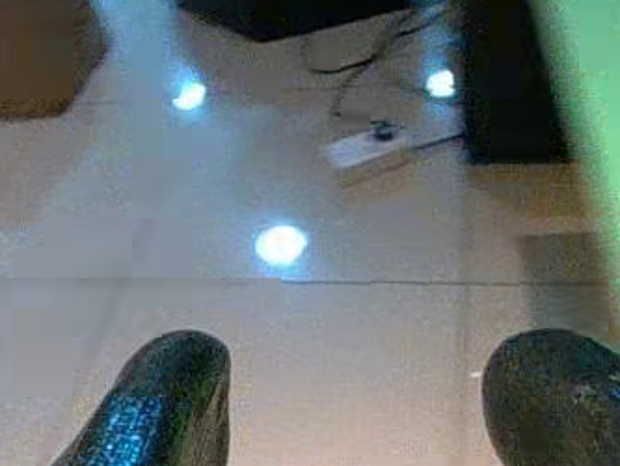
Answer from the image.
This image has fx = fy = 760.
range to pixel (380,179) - 112.2 cm
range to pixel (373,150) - 111.6 cm
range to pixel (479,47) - 97.5 cm
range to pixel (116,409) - 7.5 cm
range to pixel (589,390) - 7.7 cm
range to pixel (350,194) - 110.9 cm
